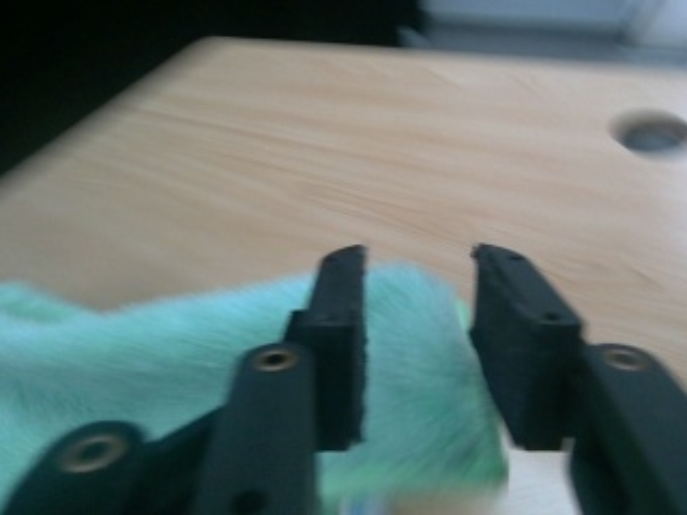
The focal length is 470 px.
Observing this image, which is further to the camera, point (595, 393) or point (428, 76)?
point (428, 76)

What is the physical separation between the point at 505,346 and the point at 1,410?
24.9 cm

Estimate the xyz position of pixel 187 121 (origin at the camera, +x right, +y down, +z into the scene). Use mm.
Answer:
(-175, -154, 542)

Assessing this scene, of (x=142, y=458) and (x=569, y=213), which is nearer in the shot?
(x=142, y=458)

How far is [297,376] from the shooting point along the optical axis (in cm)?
6.6

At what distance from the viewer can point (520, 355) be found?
2.97 inches

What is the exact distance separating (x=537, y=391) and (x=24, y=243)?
501 mm

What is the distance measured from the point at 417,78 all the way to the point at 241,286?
28.6cm

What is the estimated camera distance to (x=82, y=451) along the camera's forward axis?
0.059m

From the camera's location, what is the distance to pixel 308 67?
0.559 m

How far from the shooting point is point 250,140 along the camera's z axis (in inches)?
18.63

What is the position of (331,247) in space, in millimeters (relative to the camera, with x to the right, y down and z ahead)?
(-8, -7, 335)

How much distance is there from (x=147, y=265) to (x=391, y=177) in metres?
0.204

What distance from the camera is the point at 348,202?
0.364 metres

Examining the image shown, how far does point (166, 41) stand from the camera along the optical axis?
3.162ft

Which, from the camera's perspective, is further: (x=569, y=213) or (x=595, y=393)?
(x=569, y=213)

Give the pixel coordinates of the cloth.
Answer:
(142, 355)

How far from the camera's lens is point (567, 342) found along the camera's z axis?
71mm
